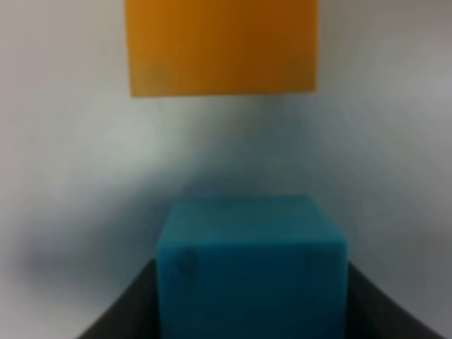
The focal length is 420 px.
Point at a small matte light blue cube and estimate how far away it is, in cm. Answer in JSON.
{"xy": [251, 268], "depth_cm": 9.5}
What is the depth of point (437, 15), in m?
0.121
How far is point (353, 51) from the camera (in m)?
0.123
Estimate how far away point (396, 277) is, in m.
0.133
